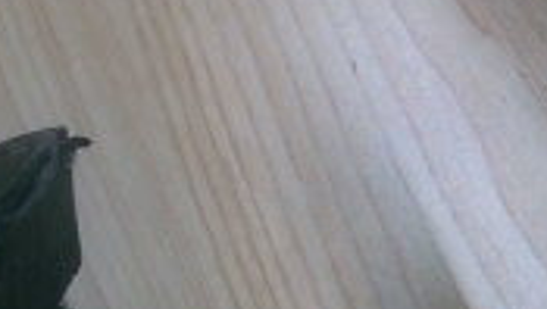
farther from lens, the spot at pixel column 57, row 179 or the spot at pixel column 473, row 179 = The spot at pixel column 473, row 179.
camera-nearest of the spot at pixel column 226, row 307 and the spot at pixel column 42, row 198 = The spot at pixel column 42, row 198.
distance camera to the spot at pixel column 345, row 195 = 0.160 metres.
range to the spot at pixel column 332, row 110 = 0.167 metres.
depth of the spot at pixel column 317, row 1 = 0.177 metres.
